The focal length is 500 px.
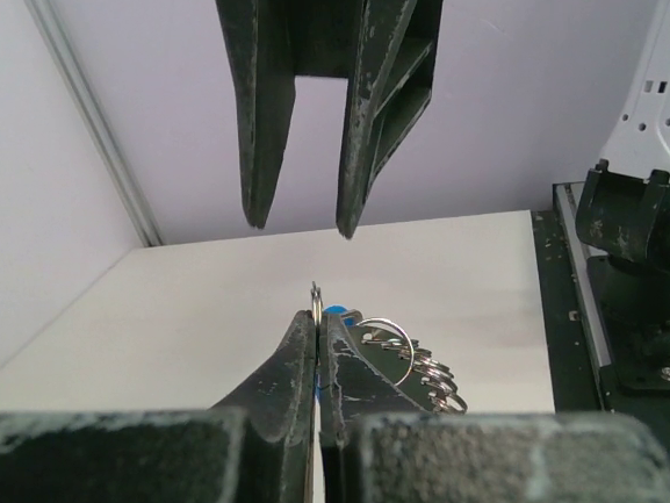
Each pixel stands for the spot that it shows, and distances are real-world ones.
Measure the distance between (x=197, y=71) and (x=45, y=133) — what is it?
0.844 ft

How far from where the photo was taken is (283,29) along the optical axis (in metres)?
0.178

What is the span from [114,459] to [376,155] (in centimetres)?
16.0

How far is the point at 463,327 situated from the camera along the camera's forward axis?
0.523m

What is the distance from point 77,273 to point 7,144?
8.64 inches

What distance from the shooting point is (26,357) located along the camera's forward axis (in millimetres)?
680

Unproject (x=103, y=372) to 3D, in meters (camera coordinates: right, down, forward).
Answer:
(-0.285, 0.149, 0.607)

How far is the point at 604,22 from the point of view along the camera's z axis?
0.625 meters

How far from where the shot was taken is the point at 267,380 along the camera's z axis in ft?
0.306

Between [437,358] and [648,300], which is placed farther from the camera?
[437,358]

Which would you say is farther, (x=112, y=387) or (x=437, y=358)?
(x=112, y=387)

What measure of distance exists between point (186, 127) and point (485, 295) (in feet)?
1.858

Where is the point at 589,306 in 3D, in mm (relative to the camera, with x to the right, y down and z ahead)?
(246, 53, 486)

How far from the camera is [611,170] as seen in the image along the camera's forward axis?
1.319 feet

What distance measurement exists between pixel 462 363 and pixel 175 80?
626mm

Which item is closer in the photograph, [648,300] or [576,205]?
[648,300]

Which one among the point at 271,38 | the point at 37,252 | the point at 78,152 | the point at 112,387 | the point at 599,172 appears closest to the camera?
the point at 271,38

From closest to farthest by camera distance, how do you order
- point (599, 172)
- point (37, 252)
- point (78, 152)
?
point (599, 172) → point (37, 252) → point (78, 152)

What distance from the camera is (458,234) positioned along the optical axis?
69.7cm

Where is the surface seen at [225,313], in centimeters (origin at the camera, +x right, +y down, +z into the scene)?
(-14.4, 8.1, 65.7)

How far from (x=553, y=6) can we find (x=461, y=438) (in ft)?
2.373

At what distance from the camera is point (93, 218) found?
852mm

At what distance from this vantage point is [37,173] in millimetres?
756
